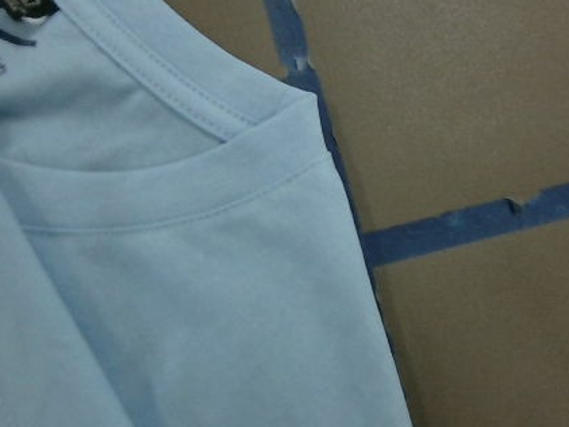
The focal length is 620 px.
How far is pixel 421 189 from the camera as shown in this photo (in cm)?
17.7

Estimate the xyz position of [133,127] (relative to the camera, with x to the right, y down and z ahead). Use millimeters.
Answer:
(-44, -25, 187)

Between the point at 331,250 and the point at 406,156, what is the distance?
0.118 ft

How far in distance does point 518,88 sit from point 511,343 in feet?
0.25

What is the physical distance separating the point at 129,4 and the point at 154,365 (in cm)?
11.0

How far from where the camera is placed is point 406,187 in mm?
178

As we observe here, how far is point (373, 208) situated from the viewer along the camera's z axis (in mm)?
177

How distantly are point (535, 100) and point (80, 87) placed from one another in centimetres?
13.6

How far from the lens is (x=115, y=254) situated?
7.00 inches

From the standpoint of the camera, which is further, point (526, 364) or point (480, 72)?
point (480, 72)

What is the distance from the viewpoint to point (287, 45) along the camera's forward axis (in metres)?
0.19

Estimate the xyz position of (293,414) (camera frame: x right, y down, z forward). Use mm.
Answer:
(3, 52, 163)

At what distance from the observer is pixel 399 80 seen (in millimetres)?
186

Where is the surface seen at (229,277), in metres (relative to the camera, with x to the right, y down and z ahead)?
(-0.015, 0.018, 0.174)

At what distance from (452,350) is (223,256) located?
0.07m

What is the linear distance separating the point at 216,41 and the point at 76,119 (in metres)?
0.05

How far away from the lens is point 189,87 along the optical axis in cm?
19.0

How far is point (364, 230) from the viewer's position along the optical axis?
0.18 metres

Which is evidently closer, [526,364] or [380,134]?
[526,364]

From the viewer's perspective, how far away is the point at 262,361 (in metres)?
0.17

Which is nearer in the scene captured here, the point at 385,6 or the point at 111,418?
the point at 111,418
